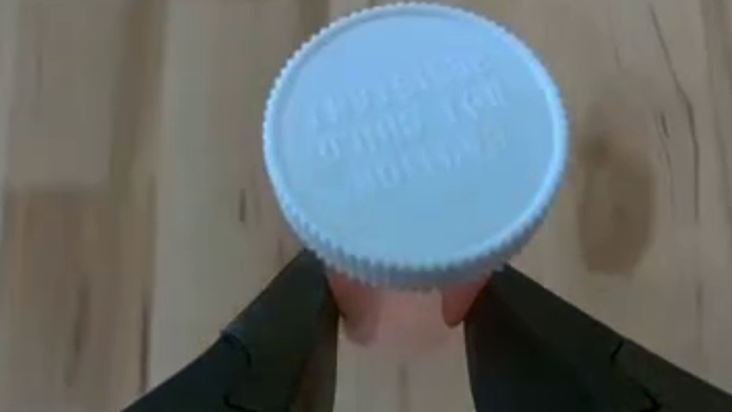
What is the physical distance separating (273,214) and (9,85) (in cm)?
8.4

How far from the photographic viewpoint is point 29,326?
0.169 m

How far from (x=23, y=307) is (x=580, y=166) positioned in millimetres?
142

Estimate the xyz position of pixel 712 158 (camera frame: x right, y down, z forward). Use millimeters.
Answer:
(78, -11, 151)

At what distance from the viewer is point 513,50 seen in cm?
6.3

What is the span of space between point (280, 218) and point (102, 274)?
48mm

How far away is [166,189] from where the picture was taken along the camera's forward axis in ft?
0.552

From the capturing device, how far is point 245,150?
0.167m

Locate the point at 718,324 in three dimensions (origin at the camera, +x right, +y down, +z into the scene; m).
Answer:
(0.076, 0.025, 0.147)

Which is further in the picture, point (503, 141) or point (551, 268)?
point (551, 268)

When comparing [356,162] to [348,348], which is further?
[348,348]

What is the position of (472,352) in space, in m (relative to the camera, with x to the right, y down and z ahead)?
(0.015, 0.021, 0.099)

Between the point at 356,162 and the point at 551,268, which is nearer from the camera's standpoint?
the point at 356,162

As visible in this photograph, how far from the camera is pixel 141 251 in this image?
167 millimetres

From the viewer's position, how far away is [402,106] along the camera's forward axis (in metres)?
0.062

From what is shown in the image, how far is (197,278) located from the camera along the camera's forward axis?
165mm

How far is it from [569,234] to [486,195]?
3.99 inches

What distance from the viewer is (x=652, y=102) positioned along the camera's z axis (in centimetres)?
15.4

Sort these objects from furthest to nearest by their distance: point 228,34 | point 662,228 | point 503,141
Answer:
point 228,34, point 662,228, point 503,141

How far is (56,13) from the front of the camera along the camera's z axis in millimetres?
179

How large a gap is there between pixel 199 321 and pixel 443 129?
0.118 metres

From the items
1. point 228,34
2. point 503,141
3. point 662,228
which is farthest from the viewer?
point 228,34
